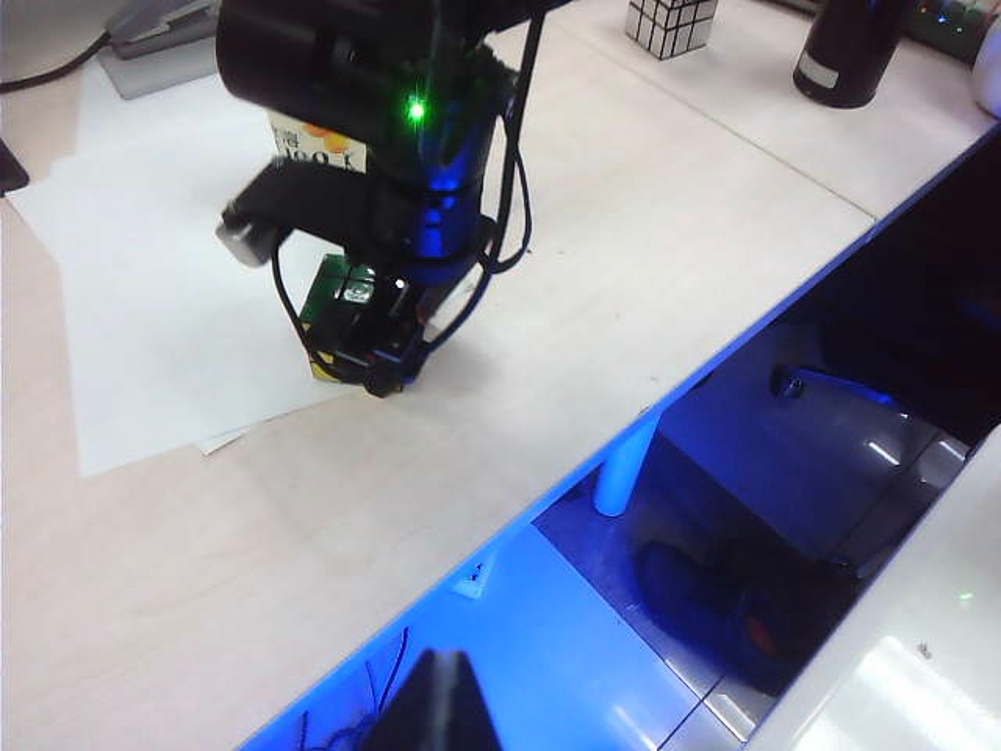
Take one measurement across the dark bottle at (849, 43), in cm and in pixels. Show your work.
Physical span ≈ 7.2 cm
Endpoints: (812, 27), (889, 61)
Span in the image = √((889 - 812)² + (61 - 27)²) = 84 px
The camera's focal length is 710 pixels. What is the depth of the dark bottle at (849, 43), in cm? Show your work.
Distance from the camera = focal length · physical span / span in the image = 710 · 7.2 / 84 = 60.9 cm
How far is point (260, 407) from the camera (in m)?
0.439
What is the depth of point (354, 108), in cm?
29.2
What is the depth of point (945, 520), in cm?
43.7
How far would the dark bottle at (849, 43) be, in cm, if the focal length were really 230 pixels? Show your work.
Distance from the camera = focal length · physical span / span in the image = 230 · 7.2 / 84 = 19.7 cm
